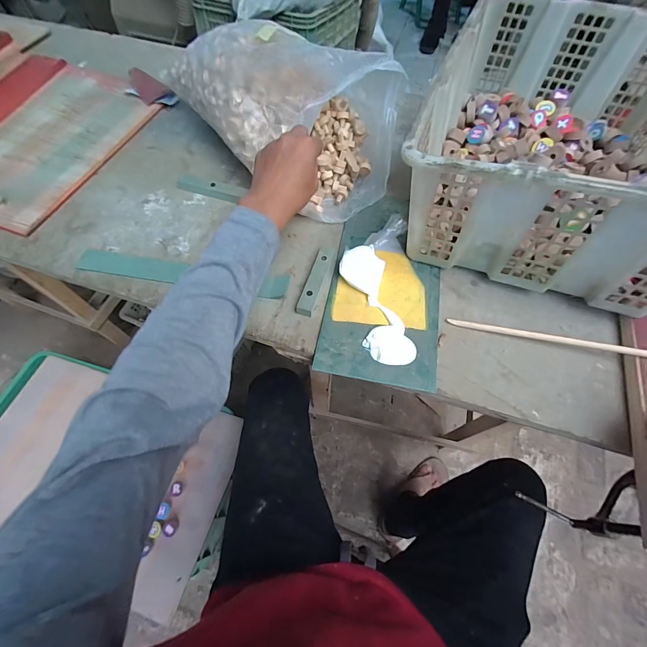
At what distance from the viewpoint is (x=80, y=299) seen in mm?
903

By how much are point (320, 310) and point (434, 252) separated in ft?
0.564

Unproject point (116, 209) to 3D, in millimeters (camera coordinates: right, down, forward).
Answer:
(-319, -177, 503)

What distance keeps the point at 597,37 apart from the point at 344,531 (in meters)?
1.210

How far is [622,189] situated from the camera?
0.276 meters

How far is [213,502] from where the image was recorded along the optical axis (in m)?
0.729

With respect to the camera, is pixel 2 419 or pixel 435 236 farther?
pixel 2 419

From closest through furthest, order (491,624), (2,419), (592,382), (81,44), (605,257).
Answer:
(605,257) < (592,382) < (491,624) < (81,44) < (2,419)

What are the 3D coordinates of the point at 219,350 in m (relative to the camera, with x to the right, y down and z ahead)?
(-0.105, 0.027, 0.329)

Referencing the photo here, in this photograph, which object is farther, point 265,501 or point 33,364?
point 33,364

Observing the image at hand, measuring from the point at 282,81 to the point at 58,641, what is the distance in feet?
1.900

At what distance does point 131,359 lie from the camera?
0.291m

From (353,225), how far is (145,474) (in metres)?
0.399

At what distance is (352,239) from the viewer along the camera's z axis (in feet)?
1.567

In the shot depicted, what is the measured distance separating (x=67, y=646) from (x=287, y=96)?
0.575m

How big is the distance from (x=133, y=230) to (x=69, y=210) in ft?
0.380

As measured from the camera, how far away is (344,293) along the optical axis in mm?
436

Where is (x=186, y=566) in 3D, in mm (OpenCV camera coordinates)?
(-282, 501, 670)

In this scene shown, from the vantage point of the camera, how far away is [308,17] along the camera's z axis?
95.0 centimetres

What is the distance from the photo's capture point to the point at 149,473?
0.247 metres

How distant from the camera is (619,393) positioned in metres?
0.377

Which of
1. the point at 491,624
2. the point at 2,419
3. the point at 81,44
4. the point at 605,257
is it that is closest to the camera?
the point at 605,257

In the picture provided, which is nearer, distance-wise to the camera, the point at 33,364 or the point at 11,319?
the point at 33,364
